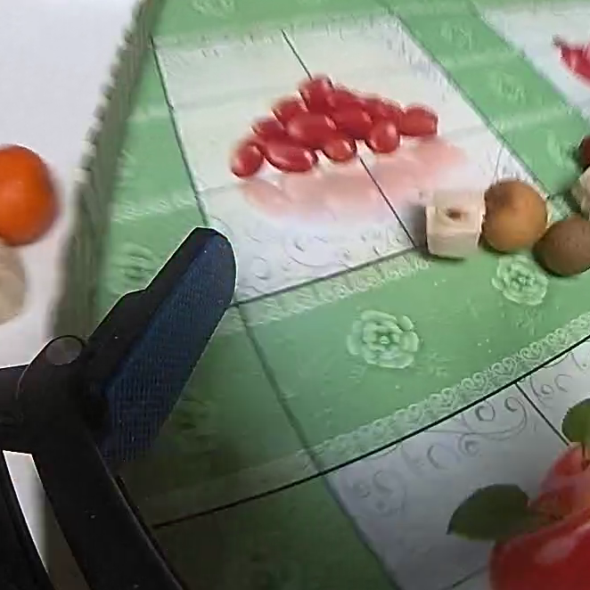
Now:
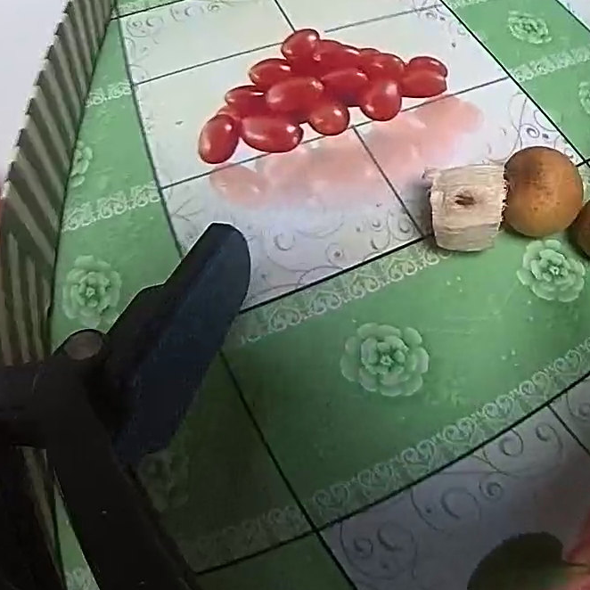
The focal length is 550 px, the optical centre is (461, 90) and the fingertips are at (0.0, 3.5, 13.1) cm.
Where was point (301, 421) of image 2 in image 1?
[313, 384]
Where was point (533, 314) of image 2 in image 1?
[504, 312]
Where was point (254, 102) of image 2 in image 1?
[276, 131]
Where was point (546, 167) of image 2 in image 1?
[518, 197]
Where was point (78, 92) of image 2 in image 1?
[124, 108]
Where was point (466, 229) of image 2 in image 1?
[454, 237]
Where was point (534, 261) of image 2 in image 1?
[505, 272]
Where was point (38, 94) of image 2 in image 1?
[106, 104]
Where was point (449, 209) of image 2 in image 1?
[440, 220]
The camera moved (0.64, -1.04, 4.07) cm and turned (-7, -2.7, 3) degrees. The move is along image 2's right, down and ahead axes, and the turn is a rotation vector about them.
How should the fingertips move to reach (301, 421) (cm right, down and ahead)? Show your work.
Match in image 1: (313, 384)
Lens distortion: too large to triangulate
Depth by eye ≈ 11.4 cm
Right of the camera ≈ -4.0 cm
Down from the camera ≈ 8.2 cm
From the fingertips = (right, down, depth) − fingertips = (-4.0, 8.2, 11.4) − (0.0, 3.5, 13.1) = (-4.0, 4.7, -1.7) cm
If I closed now, would that point be between the fingertips? no
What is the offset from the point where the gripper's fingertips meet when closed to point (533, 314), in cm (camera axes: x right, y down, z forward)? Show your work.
Match in image 1: (504, 312)
Lens distortion: noticeable, but triangulation still works here
Without the rotation = (504, 312) rotated by (7, 2.7, -3) degrees = (537, 235)
Parallax in y = 235 − 314 = -79 px
Pixels from centre = 235 − 90 = 145 px
Depth = (focal length × move down − pixels from centre × move ahead) ÷ parallax = (550 × (-1.04) − 145 × 4.07) ÷ (-79) = (-572 − 590.15) ÷ (-79) = -1162.15 ÷ (-79) = 14.7 cm
Right of the camera ≈ 2.1 cm
Down from the camera ≈ 6.4 cm
From the fingertips = (right, down, depth) − fingertips = (2.1, 6.4, 14.7) − (0.0, 3.5, 13.1) = (2.1, 2.9, 1.6) cm
If I closed now, would that point be between the fingertips? no
